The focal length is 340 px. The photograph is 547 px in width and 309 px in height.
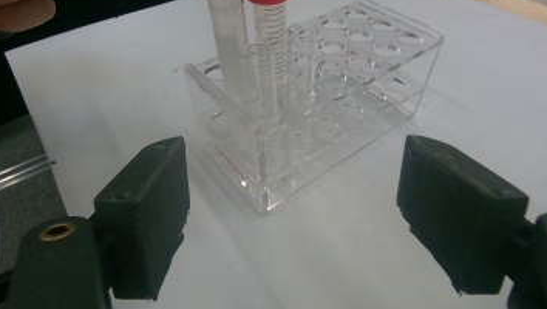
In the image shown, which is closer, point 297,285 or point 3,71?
point 297,285

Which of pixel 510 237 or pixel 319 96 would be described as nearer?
pixel 510 237

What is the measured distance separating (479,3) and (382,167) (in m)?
0.311

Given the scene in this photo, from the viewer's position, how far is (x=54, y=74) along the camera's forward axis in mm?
334

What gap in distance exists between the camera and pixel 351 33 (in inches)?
9.30

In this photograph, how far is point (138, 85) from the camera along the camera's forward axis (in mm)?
319

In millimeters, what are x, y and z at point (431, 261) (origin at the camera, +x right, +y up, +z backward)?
(92, -62, -193)

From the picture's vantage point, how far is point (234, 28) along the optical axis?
0.538 feet

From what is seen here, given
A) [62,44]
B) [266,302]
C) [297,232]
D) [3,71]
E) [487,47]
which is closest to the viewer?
[266,302]

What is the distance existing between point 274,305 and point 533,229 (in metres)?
0.140

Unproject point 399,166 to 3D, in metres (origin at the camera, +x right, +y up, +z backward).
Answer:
(0.091, -0.008, -0.243)

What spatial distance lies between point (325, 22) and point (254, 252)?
0.558 ft

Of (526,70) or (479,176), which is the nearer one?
(479,176)

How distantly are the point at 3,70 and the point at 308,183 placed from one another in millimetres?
1231

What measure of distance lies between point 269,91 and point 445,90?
19.2cm

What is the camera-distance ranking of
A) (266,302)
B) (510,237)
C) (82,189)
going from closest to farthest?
(510,237) < (266,302) < (82,189)

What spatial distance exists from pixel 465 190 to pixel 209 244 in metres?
0.161

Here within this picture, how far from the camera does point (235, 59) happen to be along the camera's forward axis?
0.178 m

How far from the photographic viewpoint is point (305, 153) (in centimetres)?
21.3

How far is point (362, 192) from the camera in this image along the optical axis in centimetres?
22.8

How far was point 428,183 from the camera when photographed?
87 mm

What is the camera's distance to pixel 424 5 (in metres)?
0.415

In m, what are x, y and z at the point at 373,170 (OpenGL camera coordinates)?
(0.071, -0.012, -0.241)
